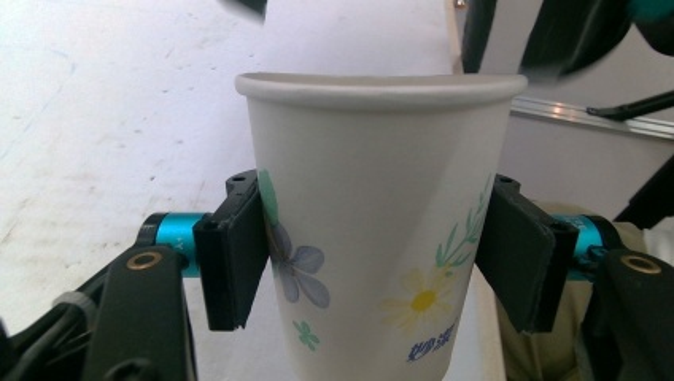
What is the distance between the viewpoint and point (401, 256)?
0.076 m

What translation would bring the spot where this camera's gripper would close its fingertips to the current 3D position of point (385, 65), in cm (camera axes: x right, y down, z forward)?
(3.1, -11.3, 17.7)

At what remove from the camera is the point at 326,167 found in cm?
6.9

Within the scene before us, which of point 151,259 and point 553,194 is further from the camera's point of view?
point 553,194

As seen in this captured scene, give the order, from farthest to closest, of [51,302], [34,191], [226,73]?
1. [226,73]
2. [34,191]
3. [51,302]

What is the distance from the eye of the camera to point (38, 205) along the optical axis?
20.6 centimetres

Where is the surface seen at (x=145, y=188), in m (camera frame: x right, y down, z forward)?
(-0.120, -0.001, 0.215)

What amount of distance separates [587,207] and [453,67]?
0.949m

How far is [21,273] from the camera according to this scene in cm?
18.3

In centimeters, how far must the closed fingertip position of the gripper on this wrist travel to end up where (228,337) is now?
10.6

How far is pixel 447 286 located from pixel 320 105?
0.054 m

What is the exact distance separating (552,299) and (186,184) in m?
0.203

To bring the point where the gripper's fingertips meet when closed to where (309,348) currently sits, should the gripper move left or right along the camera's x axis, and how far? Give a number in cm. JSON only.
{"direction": "left", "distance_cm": 1.7}

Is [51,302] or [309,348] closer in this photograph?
[309,348]

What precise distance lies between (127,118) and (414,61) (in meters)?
0.230

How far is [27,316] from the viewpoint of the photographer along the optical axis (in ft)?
0.562

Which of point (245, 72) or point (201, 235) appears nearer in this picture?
point (201, 235)

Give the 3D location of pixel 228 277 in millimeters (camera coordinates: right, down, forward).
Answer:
(-24, 19, 76)

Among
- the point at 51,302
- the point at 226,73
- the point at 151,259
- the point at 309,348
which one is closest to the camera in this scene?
the point at 151,259

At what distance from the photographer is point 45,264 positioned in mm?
186

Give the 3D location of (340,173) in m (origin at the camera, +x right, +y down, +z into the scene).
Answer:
(0.001, -0.003, 0.068)

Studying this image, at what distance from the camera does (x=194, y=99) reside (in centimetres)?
26.0

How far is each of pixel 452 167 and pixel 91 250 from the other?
20.6cm

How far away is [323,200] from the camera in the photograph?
0.072 meters

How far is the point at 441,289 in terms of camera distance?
0.085 meters

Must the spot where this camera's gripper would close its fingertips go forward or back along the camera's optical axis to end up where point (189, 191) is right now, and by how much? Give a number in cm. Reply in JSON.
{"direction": "forward", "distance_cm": 10.2}

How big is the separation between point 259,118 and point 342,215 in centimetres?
2.8
